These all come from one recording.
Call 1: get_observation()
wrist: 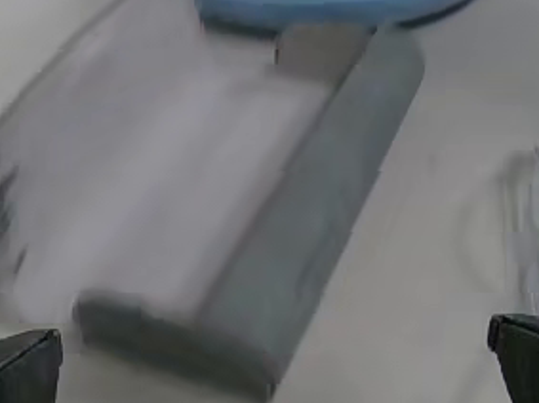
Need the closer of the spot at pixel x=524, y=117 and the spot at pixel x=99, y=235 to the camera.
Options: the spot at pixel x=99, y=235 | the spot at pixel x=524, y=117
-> the spot at pixel x=99, y=235
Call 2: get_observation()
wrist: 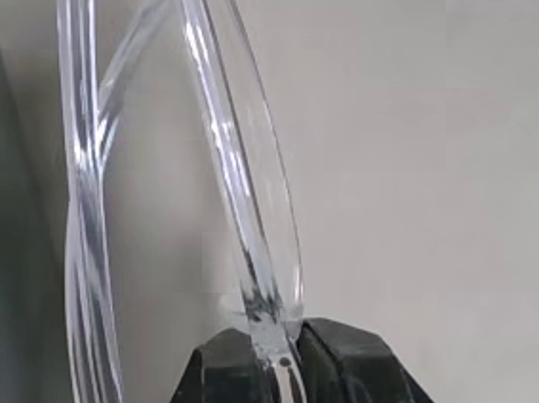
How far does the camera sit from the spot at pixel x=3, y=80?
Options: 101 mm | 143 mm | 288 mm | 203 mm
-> 143 mm
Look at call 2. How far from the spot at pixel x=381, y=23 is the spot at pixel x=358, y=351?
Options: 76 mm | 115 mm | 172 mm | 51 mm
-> 76 mm
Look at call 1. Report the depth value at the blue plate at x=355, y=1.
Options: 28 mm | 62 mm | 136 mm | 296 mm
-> 296 mm
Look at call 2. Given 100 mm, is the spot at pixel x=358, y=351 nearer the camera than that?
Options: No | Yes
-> Yes
